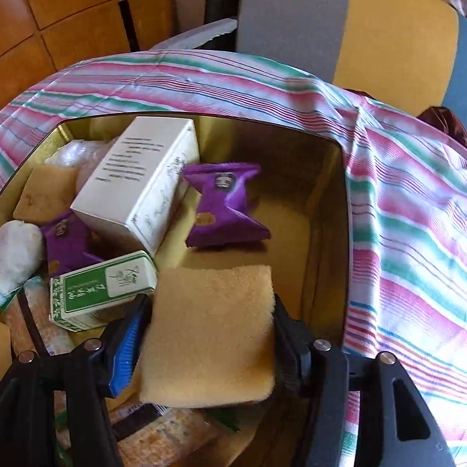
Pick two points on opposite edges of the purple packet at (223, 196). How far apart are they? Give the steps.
Real size ≈ 5.6 cm
Edges: (220, 163), (228, 242)
Size in pixels = √((228 - 220)² + (242 - 163)²) = 79 px
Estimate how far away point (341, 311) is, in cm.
9.1
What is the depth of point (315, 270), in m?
0.149
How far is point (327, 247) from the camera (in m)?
0.139
